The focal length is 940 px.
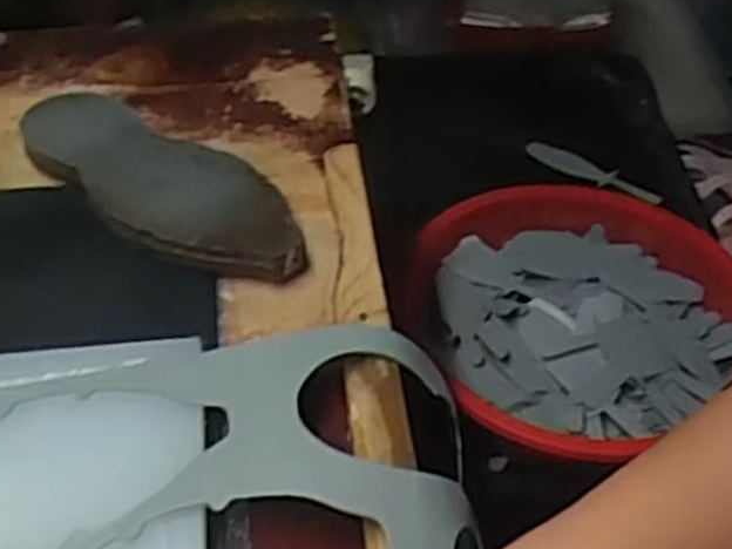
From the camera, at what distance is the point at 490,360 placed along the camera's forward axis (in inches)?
39.32

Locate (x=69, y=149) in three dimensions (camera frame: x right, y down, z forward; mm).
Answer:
(-214, -90, 672)

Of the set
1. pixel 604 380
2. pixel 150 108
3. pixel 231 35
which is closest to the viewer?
pixel 150 108

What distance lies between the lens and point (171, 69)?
81.2 cm

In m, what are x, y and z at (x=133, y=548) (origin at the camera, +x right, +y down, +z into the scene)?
(-0.115, 0.135, 0.459)

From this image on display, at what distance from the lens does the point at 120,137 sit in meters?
0.69

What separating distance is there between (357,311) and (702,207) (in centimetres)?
102.1

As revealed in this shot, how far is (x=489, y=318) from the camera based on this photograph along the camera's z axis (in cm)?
102.9

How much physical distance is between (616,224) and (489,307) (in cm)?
24.6

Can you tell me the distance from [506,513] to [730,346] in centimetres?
31.8

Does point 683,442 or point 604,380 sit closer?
point 683,442

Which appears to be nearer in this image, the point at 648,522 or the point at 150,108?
the point at 648,522

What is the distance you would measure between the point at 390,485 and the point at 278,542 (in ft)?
0.23

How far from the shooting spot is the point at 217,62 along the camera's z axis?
83.2 cm

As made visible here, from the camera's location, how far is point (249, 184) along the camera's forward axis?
0.66 metres

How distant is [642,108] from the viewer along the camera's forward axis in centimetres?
148.1

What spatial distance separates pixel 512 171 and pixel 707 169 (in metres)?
0.44

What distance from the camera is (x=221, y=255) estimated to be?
2.003 ft

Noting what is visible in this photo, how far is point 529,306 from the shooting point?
103.2 centimetres

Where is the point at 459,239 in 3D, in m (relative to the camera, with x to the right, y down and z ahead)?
(0.113, -0.042, 1.135)

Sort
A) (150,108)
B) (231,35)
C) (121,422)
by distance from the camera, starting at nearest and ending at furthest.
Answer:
1. (121,422)
2. (150,108)
3. (231,35)

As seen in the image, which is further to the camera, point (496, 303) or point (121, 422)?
point (496, 303)

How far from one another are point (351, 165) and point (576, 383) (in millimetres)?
409
